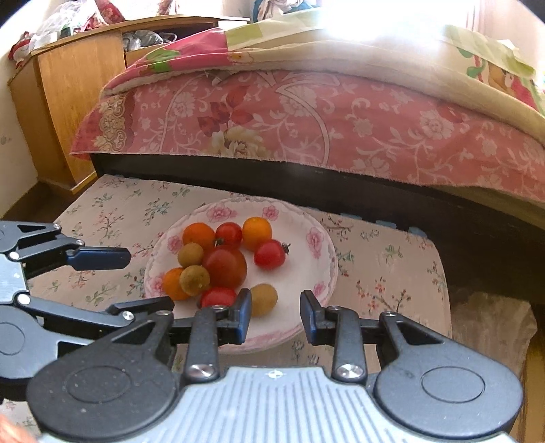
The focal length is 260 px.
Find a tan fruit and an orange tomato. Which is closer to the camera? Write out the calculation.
Tan fruit: at (264, 294), depth ≈ 20.8 cm
Orange tomato: at (256, 228), depth ≈ 25.4 cm
Depths: 20.8 < 25.4
Closer: tan fruit
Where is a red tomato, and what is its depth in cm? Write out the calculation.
Location: (269, 256)
Opposite edges: (265, 269), (276, 240)
Size in the image = √((276 − 265)² + (269 − 240)²) = 31 px
Physical size ≈ 3.0 cm
Depth = focal length × physical size ÷ size in the image = 260 × 3.0 ÷ 31 = 25.2 cm
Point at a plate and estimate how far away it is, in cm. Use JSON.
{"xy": [311, 266], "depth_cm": 24.4}
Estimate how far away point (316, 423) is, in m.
0.038
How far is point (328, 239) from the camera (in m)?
0.240
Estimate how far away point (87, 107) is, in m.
0.591
